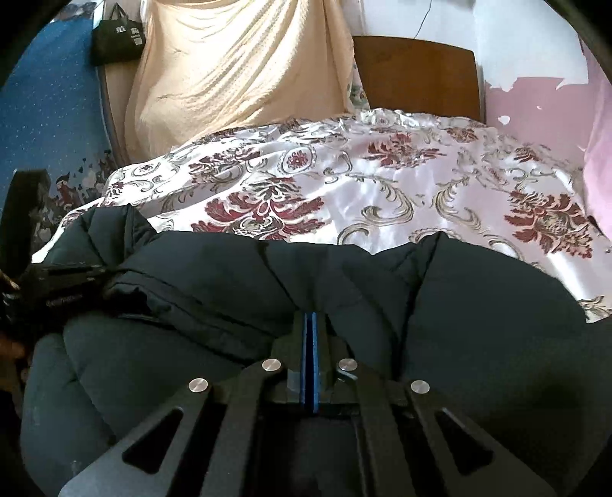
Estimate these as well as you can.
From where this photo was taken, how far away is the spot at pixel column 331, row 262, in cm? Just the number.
13.8

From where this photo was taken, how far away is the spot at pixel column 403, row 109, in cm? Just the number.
98.2

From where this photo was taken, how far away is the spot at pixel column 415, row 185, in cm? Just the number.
27.2

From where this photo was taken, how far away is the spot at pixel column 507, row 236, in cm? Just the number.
18.7

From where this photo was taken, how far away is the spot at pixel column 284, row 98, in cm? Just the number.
79.3

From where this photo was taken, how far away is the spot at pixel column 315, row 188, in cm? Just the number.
28.9

